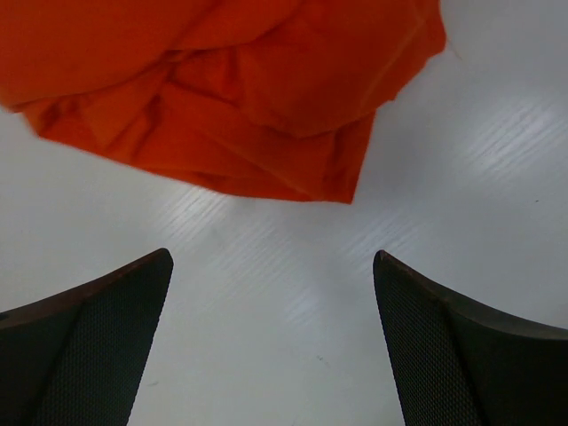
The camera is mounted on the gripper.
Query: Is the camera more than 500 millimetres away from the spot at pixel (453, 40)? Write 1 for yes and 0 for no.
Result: 0
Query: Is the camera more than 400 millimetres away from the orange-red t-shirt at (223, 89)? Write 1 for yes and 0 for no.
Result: 0
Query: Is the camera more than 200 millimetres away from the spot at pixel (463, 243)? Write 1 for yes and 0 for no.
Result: 1
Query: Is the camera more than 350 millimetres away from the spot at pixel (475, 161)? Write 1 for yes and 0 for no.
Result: 0
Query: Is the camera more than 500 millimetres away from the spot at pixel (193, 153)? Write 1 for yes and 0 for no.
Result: 0
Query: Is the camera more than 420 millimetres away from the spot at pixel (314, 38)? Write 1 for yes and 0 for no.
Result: 0
